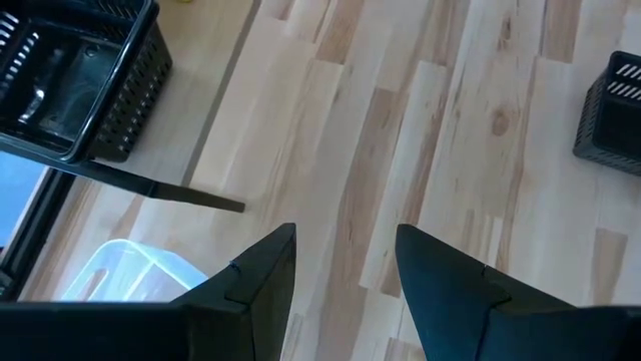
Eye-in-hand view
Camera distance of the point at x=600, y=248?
13.6 in
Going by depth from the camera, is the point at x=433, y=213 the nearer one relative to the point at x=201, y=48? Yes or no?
no
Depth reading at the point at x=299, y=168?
15.2 in
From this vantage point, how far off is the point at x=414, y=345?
13.2 in
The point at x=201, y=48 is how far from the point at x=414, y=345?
13.6 in
